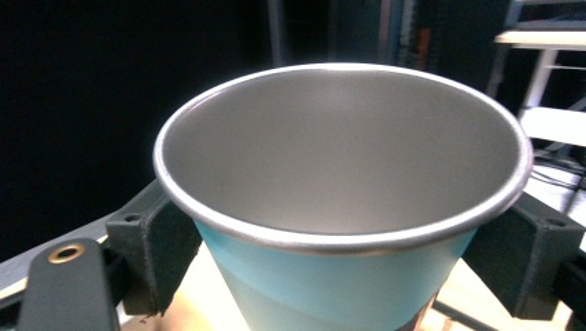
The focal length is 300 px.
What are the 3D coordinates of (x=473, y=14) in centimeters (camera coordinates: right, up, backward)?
(128.6, 107.4, -211.9)

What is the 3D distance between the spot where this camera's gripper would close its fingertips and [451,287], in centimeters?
30.2

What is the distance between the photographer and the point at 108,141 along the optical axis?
1.062m

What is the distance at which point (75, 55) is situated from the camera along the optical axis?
0.931 meters

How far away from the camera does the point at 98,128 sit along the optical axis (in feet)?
3.362

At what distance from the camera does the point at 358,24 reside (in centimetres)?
205.1

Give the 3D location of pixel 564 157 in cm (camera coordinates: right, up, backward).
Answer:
(148.0, 4.0, -162.3)

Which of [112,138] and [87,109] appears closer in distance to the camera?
[87,109]

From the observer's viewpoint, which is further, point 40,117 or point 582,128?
point 582,128

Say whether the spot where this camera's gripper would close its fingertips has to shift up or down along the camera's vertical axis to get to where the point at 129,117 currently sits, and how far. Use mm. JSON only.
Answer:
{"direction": "up", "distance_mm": 184}

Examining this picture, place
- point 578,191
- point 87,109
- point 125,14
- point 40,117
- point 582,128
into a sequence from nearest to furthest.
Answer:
point 578,191 < point 40,117 < point 87,109 < point 125,14 < point 582,128

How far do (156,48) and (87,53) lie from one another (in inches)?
10.71

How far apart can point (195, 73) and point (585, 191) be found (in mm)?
1459

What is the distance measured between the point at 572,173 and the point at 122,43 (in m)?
2.174

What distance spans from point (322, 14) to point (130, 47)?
4.637 feet

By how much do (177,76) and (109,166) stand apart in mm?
470

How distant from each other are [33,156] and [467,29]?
260.3 centimetres

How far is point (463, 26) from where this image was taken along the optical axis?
2.206 meters

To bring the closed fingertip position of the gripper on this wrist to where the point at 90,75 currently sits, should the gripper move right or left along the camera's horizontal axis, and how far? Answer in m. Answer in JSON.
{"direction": "left", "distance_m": 0.671}

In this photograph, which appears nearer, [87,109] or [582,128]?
[87,109]

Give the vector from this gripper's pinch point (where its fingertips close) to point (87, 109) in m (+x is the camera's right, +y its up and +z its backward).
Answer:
(-0.684, 0.190, -0.871)

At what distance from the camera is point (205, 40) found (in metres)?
1.401

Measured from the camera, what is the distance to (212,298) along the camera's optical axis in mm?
336

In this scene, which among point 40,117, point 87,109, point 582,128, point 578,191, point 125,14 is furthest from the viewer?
point 582,128

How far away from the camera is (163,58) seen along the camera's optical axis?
121.8cm

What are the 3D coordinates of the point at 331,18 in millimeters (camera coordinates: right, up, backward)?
(266, 1015, -2067)

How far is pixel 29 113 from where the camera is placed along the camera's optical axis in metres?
0.855
